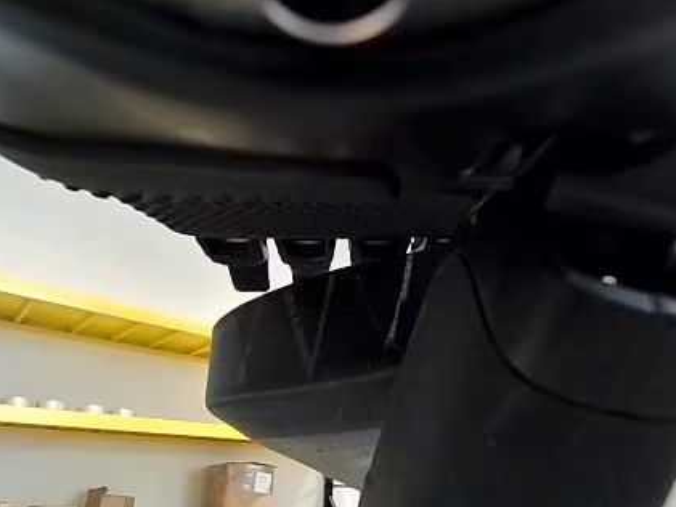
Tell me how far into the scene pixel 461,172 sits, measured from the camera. roughly 6.9 centimeters
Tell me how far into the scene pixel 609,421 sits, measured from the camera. roughly 6.8 centimeters
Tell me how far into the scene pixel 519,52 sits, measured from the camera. roughly 5.8 centimeters
